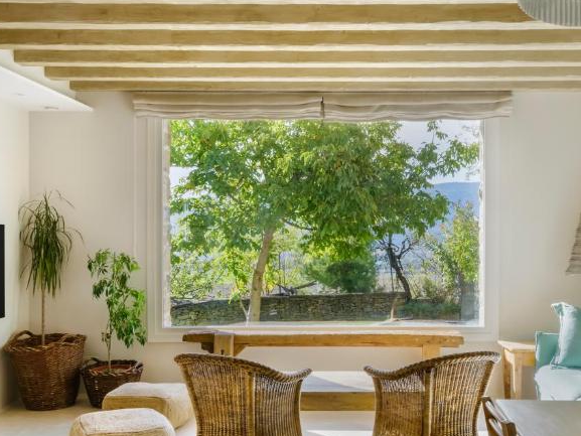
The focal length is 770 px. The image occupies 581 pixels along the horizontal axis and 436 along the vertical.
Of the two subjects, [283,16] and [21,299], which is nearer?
[283,16]

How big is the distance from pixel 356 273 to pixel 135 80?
7.75 feet

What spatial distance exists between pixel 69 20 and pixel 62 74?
1.54 meters

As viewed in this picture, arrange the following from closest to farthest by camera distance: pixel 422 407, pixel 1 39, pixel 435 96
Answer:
pixel 422 407
pixel 1 39
pixel 435 96

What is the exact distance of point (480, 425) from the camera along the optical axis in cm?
543

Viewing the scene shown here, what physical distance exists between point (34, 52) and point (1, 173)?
1331 mm

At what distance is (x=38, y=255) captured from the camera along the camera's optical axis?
249 inches

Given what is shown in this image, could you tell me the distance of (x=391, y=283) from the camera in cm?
648

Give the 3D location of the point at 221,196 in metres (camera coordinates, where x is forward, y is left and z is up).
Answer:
(6.59, 0.58, 0.18)

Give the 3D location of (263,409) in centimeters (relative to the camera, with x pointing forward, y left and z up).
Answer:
(386, 13, -96)

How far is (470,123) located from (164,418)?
3.44m

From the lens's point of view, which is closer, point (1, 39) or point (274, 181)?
point (1, 39)

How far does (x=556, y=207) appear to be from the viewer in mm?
6261

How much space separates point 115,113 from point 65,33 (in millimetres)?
1875

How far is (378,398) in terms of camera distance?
392 cm

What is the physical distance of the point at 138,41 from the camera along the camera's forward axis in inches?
183

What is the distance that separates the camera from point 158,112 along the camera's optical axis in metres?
6.43

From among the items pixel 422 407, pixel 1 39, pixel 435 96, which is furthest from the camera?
pixel 435 96

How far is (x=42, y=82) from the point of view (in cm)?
567

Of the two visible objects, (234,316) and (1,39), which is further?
(234,316)

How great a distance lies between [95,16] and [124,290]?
8.61 feet

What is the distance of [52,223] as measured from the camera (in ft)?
21.1

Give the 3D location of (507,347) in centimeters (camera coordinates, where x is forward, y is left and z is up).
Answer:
(573, -165, -99)
